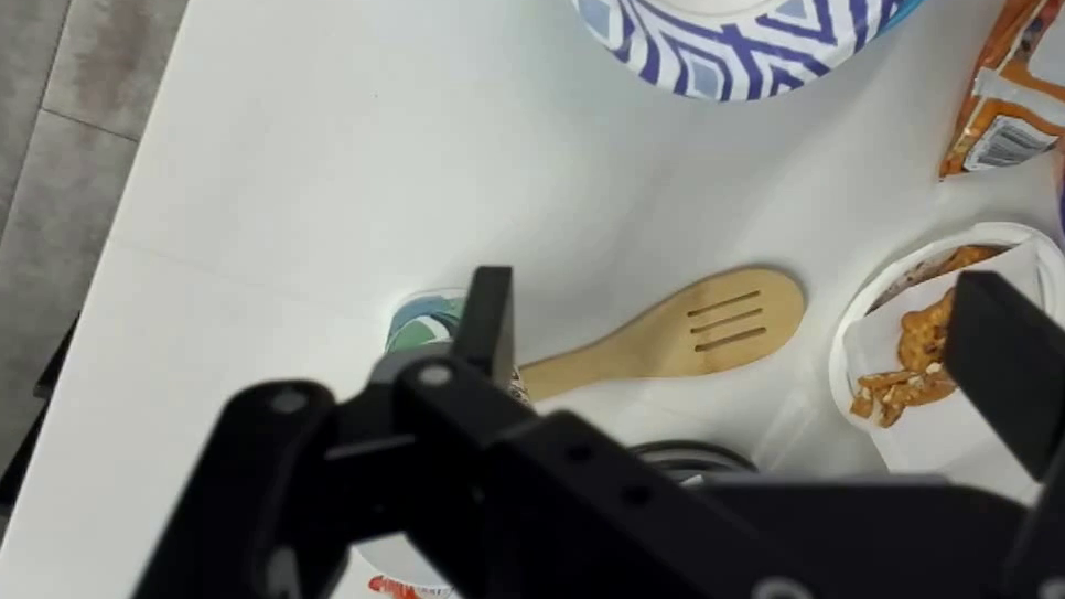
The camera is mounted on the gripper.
1. The length of the wooden slotted spoon is what?
15.8 centimetres
2. Can you tell me which is farther away, the wooden slotted spoon or the pale counter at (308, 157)?
the wooden slotted spoon
